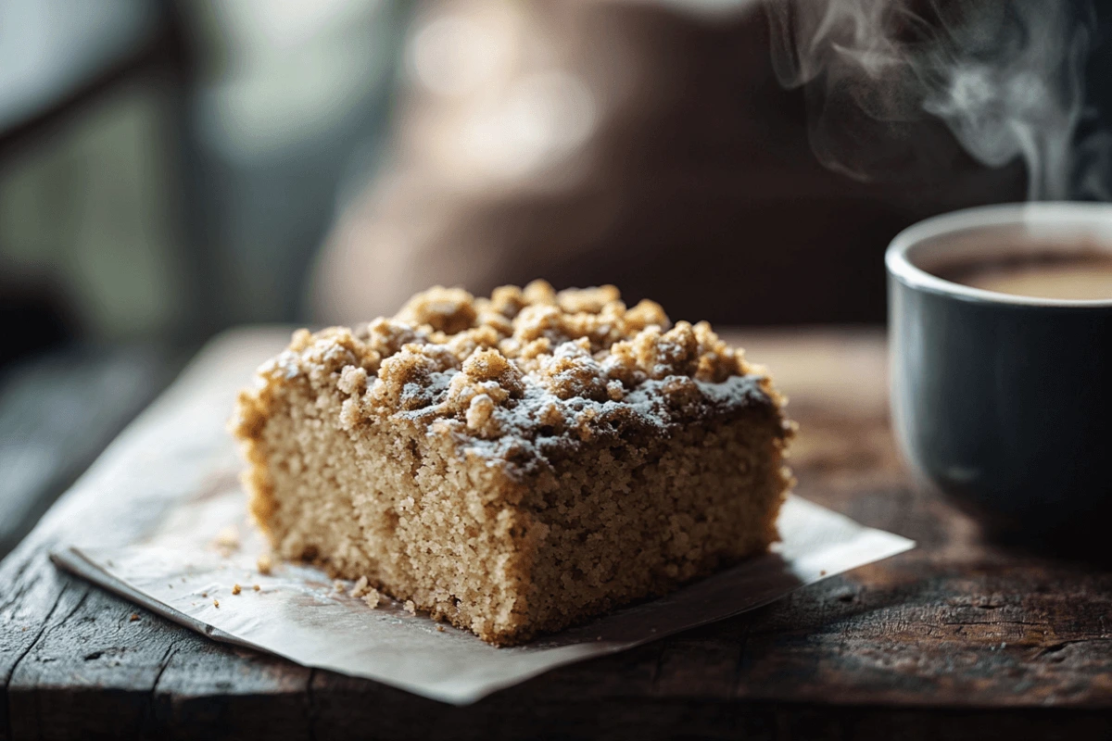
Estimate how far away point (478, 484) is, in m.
0.687
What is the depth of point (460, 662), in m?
0.684
